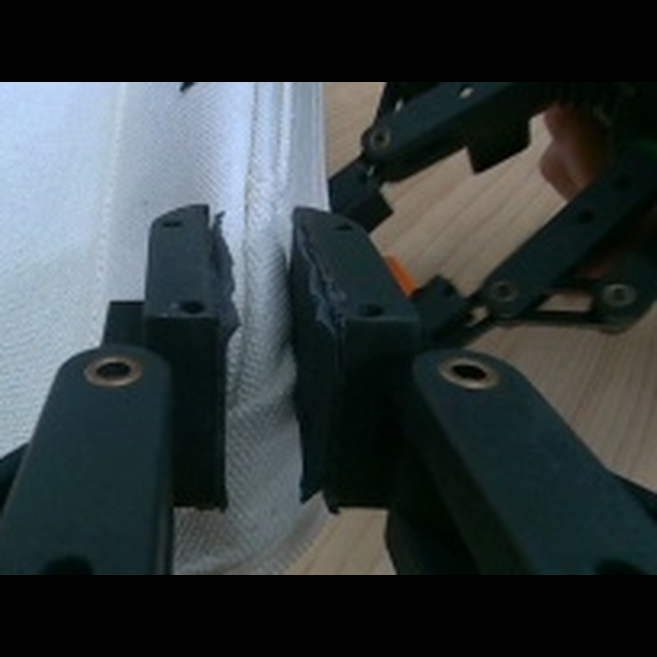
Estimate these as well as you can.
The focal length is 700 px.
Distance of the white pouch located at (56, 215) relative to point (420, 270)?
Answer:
About 12.7 cm.
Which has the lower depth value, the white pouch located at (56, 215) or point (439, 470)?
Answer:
Point (439, 470).
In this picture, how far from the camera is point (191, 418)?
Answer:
About 8.5 cm.
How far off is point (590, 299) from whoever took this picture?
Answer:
About 16.6 cm.
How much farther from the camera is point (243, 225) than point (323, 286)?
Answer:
About 2.6 cm.
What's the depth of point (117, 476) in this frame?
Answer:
About 5.9 cm.
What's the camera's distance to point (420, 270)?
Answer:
About 24.9 cm.
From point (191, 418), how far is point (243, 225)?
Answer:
About 4.4 cm.
